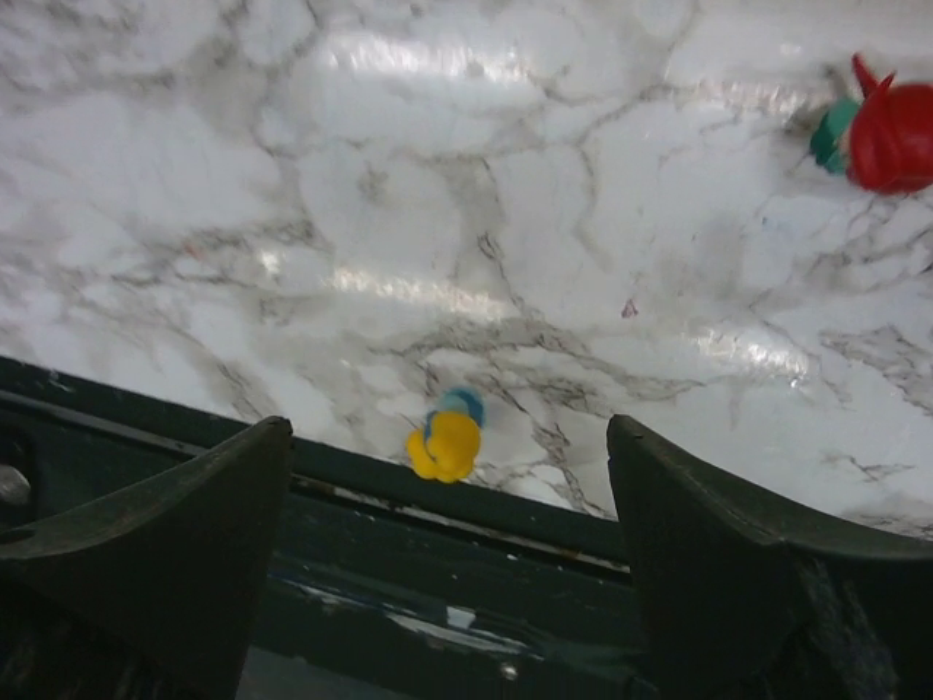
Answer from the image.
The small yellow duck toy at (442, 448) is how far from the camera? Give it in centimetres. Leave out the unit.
23.9
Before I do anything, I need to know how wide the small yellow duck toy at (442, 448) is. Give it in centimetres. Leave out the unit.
2.5
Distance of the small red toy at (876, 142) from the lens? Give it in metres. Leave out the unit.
0.175
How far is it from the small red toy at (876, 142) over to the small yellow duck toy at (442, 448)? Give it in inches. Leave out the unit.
7.3
